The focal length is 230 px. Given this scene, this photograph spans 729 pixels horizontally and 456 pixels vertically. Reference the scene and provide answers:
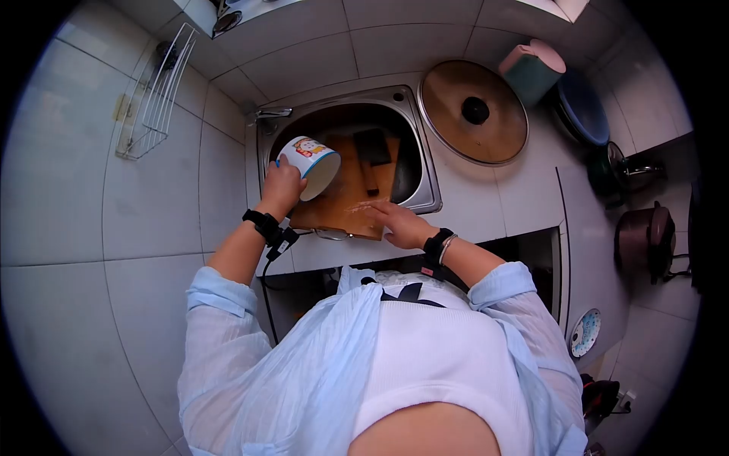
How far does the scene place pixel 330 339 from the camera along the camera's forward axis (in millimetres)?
215

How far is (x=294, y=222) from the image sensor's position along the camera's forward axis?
0.604 meters

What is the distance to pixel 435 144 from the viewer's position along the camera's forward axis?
0.570 m

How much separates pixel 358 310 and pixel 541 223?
63.7 cm

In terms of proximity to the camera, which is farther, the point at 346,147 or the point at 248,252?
the point at 346,147

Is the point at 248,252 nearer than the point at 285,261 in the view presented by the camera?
Yes

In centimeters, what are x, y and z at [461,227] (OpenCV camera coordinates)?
(28.6, -1.7, 56.2)

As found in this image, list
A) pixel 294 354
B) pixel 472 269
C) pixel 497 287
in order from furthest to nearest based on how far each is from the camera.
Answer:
pixel 472 269 → pixel 497 287 → pixel 294 354

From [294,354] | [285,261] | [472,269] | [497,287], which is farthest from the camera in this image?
[285,261]

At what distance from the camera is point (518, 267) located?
10.78 inches

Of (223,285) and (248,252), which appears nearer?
(223,285)

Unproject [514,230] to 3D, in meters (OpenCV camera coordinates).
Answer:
(0.457, -0.011, 0.537)

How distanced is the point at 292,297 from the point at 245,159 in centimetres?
50.2

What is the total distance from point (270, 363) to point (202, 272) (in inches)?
7.20

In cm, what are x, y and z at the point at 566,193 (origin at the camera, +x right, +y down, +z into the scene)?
(66.7, -12.5, 48.1)

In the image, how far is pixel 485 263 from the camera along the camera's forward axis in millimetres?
322

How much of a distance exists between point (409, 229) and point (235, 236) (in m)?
0.311

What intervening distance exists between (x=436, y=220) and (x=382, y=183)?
17.4cm

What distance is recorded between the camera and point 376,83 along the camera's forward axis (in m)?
0.594

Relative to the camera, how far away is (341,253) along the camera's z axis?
0.590 meters

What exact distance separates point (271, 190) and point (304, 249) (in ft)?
0.811

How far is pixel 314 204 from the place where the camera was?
61.1cm

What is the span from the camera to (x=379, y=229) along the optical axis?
550 millimetres
